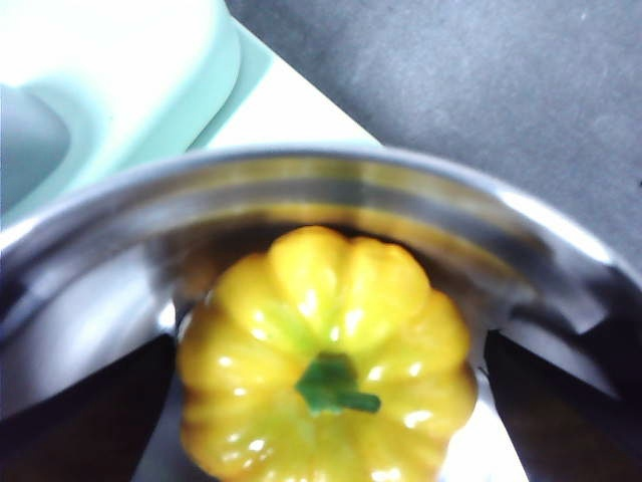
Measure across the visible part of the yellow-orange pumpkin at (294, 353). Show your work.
Physical size ≈ 6.7 cm
Edges: (179, 353), (466, 353)
Apparent size = 466 - 179 = 287 px
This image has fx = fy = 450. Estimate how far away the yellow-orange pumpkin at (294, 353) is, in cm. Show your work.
Distance from the camera = focal length · physical size / apparent size = 450 · 6.7 / 287 = 10.5 cm
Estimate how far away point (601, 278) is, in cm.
10.7
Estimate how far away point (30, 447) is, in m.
0.073
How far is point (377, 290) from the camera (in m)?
0.102
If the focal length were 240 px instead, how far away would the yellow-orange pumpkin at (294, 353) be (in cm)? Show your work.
Distance from the camera = focal length · physical size / apparent size = 240 · 6.7 / 287 = 5.6 cm
